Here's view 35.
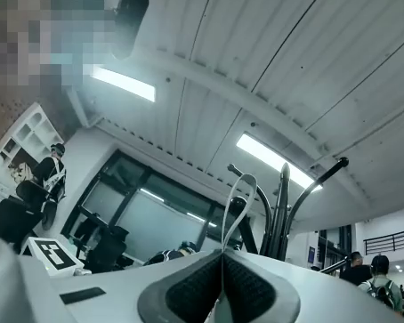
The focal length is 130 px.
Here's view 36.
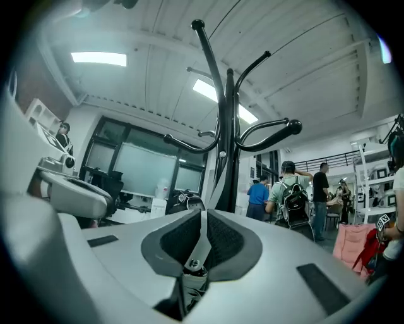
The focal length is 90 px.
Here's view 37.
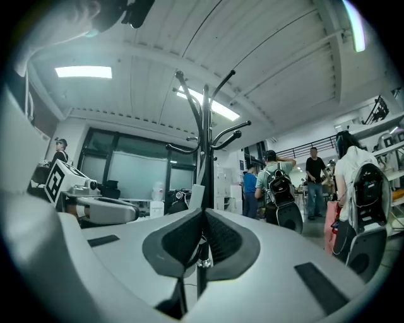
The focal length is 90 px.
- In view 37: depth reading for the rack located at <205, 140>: 0.32 m.
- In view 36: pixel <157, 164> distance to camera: 2.54 m.
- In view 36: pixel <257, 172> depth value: 4.44 m.
